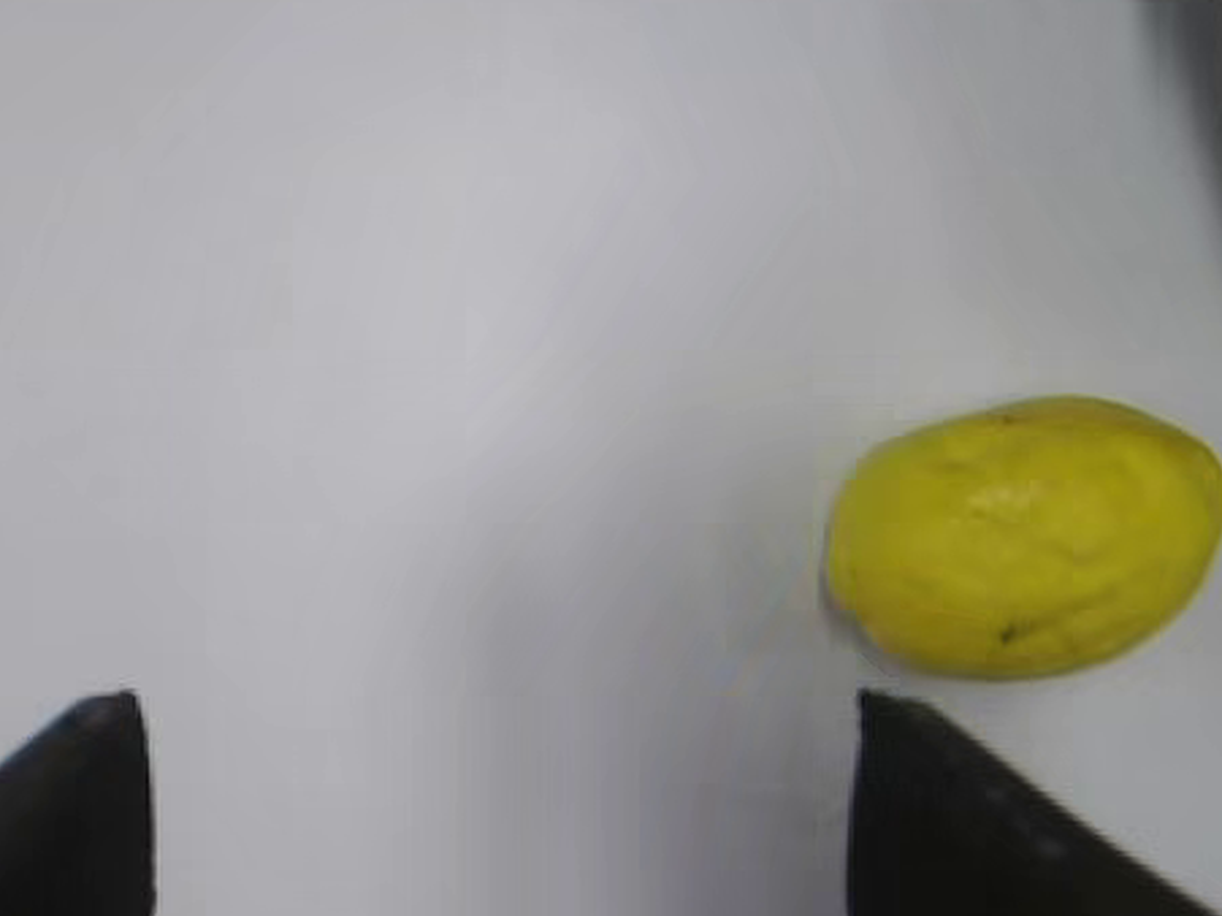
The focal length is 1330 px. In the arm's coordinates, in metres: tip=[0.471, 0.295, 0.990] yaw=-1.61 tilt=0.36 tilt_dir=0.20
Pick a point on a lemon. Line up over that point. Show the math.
Lemon: at (1028, 537)
Going straight down, the gripper lands at: (562, 557)
Error right in the picture ≈ 0.098 m
Error up in the picture ≈ 0.012 m
Picture right, in the arm's axes = (cos(yaw), sin(yaw)) = (cos(-1.61), sin(-1.61)) = (-0.039, -0.999)
Picture up, in the arm's axes = (-sin(yaw), cos(yaw)) = (0.999, -0.039)
Move = error right * picture right + error up * picture up = 0.098 * (-0.039, -0.999) + 0.012 * (0.999, -0.039) = (0.008, -0.098) m
Goal = tip + move = (0.471, 0.295) + (0.008, -0.098) = (0.479, 0.197) m
Length of the move = sqrt(0.008^2 + (-0.098)^2) = 0.098 m
Lined up to begin with (within 0.02 m)? 0.098 >= 0.02, so no
